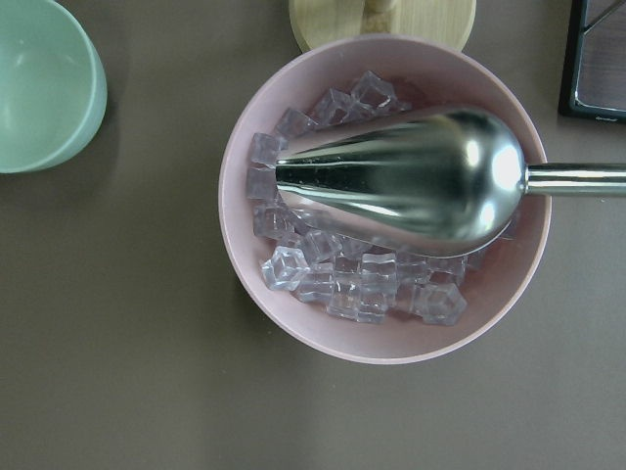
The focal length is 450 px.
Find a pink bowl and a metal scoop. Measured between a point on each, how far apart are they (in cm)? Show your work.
Pink bowl: at (428, 73), depth ≈ 29.6 cm
Metal scoop: at (431, 183), depth ≈ 25.6 cm
Difference in the image plane ≈ 7.7 cm
Depth difference = 29.6 - 25.6 = 4.0 cm
Straight-line distance = √(difference in the image plane² + depth difference²) = √(7.7² + 4.0²) = 8.7 cm
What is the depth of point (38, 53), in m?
0.371
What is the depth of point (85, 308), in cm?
37.8
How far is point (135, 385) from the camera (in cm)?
37.4
